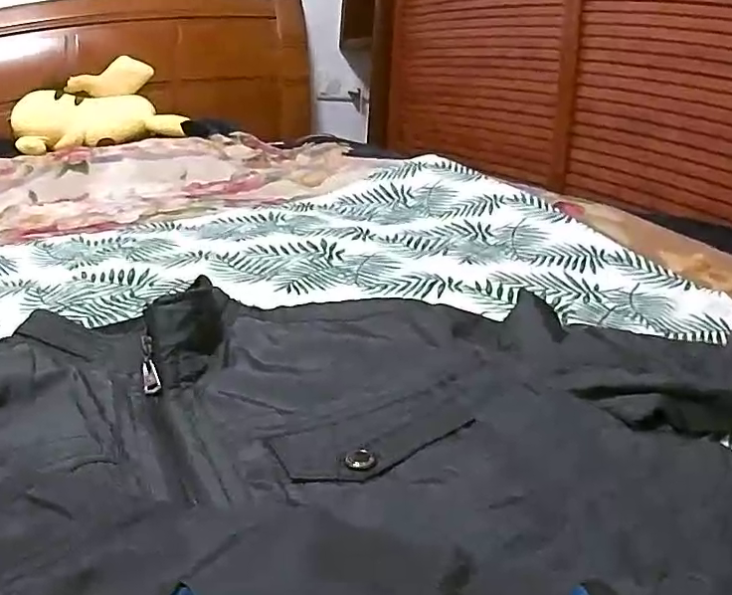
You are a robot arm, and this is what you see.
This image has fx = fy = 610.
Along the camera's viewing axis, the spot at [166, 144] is 132.3 cm out.
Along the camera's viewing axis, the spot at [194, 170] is 123.3 cm out.
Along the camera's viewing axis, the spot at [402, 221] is 79.1 cm out.
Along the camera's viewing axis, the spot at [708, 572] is 20.3 cm out.
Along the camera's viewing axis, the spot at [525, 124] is 111.3 cm out.
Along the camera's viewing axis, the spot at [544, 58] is 105.0 cm out.
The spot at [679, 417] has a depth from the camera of 32.9 cm.
